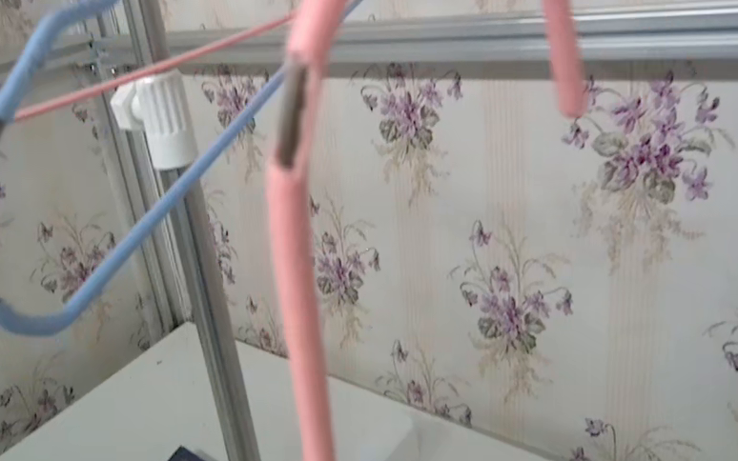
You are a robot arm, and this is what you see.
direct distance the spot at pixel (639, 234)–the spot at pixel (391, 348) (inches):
12
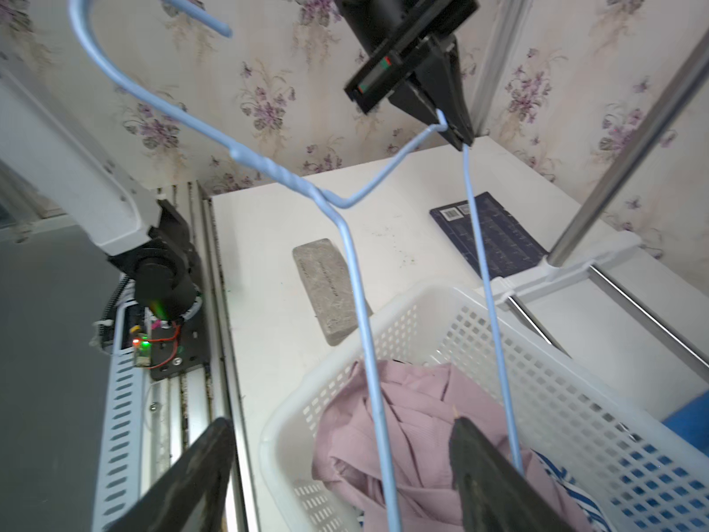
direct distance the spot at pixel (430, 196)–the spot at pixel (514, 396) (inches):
16
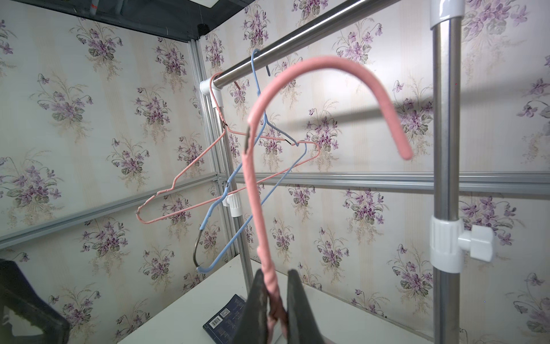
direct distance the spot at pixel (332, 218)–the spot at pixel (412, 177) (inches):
10
